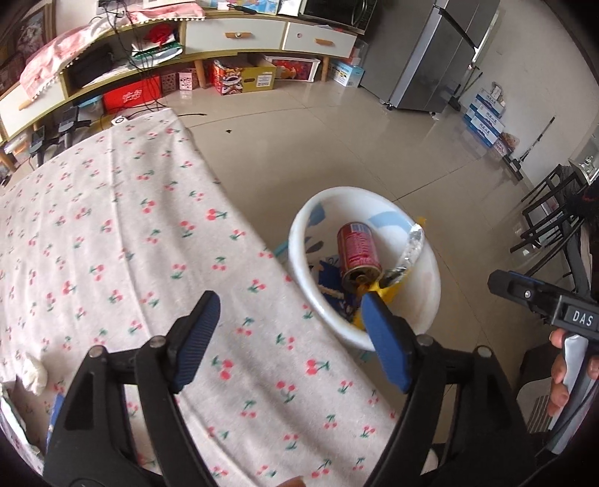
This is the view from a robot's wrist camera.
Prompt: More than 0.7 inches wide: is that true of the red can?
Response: yes

